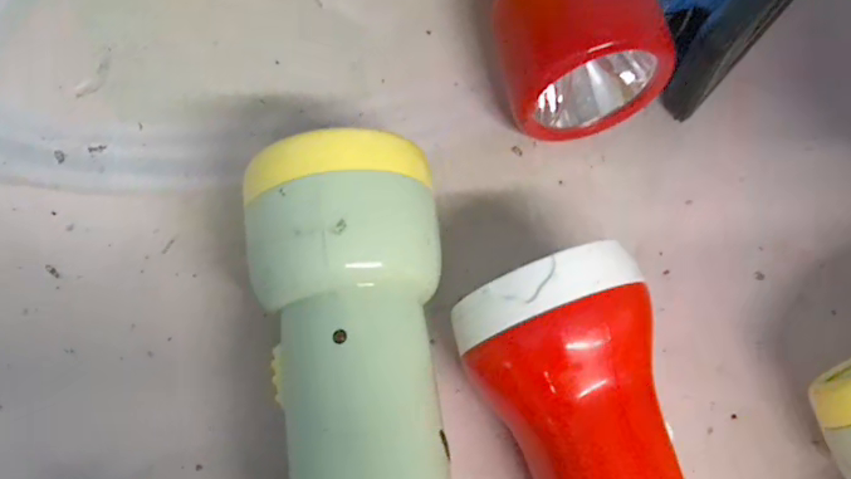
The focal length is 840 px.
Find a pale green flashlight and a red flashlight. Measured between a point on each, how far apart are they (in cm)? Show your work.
Pale green flashlight: at (337, 192), depth ≈ 18.4 cm
Red flashlight: at (554, 328), depth ≈ 19.2 cm
Gap in the image plane ≈ 5.6 cm
Depth gap = 19.2 − 18.4 = 0.8 cm
Straight-line distance = √(gap in the image plane² + depth gap²) = √(5.6² + 0.8²) = 5.7 cm
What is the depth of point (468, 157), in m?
0.244
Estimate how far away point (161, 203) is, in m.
0.220
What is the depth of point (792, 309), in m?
0.258
